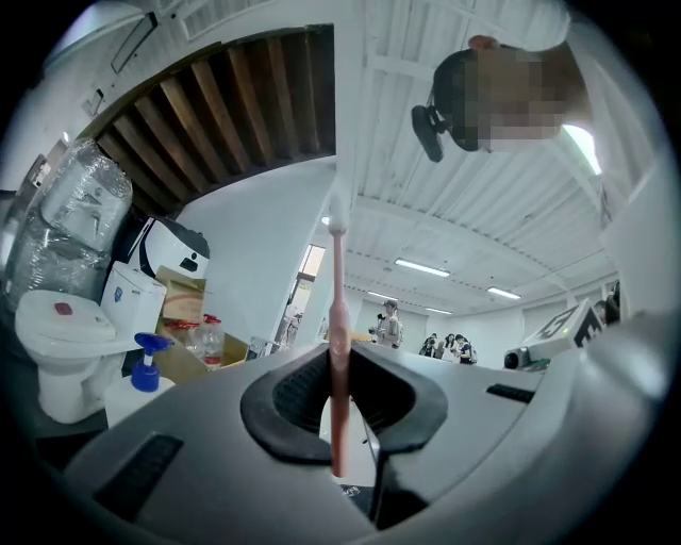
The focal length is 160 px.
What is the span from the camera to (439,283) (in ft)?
12.483

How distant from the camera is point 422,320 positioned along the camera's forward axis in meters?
4.944

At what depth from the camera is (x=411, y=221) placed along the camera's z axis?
209.0 centimetres

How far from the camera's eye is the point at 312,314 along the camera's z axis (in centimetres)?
191.1

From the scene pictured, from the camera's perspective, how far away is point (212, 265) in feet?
3.796

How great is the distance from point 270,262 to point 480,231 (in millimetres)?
2892

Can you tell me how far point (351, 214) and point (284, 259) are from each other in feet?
4.998

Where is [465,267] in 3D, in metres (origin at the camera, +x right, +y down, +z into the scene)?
(2.759, -0.027, 2.972)

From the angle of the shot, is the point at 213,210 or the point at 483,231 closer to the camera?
the point at 213,210

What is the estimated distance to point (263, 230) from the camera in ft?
4.281

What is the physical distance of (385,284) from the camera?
4.609m

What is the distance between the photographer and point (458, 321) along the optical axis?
4.793m

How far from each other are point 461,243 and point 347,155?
2339 millimetres

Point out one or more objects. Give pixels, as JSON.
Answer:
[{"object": "toothbrush", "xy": [337, 351]}]

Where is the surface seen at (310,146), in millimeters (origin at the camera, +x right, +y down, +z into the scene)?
(-295, -1271, 1415)

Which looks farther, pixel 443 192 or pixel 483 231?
pixel 483 231

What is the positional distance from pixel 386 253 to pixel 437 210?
162.4 centimetres

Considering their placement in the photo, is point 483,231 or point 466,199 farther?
point 483,231
